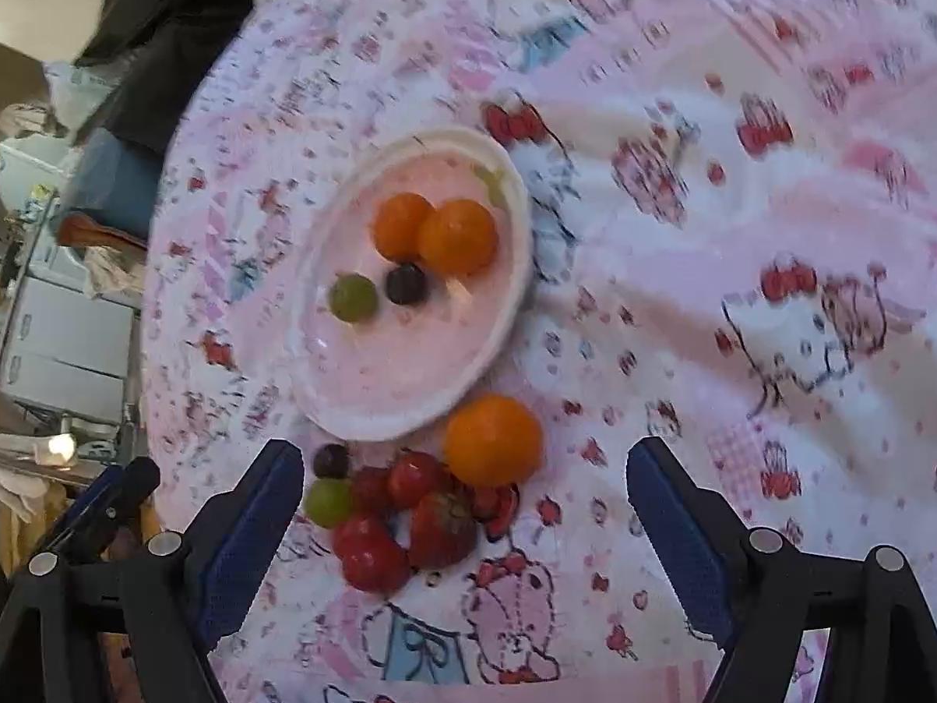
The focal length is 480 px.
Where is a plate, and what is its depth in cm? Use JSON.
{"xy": [377, 380], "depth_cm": 29.0}
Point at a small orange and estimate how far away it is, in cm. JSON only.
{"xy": [459, 232], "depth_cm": 24.6}
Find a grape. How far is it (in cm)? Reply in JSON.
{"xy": [351, 299], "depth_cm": 29.7}
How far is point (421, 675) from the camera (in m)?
0.183
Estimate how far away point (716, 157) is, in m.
0.188
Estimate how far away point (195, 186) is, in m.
0.495
